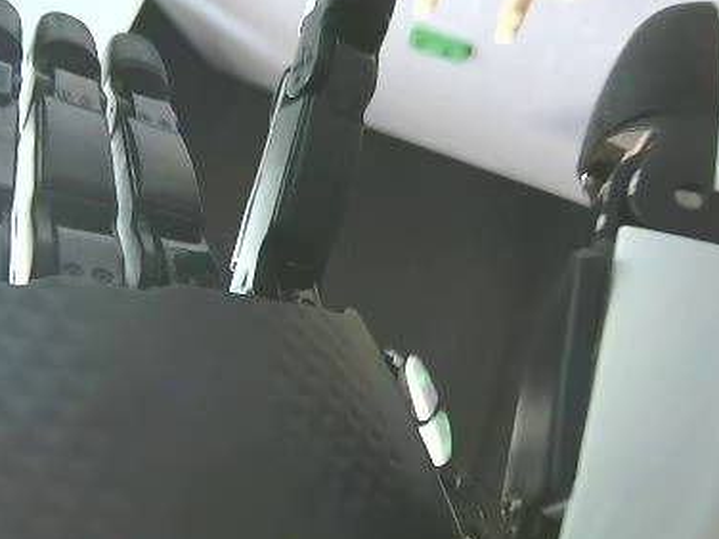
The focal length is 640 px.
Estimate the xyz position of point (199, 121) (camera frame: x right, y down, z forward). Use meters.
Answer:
(-0.219, -0.204, 0.859)

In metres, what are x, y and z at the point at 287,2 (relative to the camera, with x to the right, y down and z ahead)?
(-0.061, -0.227, 0.539)

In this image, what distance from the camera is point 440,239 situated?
40.81 inches

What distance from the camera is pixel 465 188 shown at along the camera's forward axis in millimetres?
1024

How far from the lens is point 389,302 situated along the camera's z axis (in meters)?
1.037

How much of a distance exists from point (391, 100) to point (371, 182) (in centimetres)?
26.5

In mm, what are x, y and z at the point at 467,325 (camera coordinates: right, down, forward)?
(179, 95, 1102)

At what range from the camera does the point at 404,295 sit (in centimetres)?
104.3

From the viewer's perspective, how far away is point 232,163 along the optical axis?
2.920 feet

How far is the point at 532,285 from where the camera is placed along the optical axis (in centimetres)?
112.5

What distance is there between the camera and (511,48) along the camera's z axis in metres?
0.460

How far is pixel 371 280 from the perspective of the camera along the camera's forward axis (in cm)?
101.4

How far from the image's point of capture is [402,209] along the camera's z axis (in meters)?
0.998
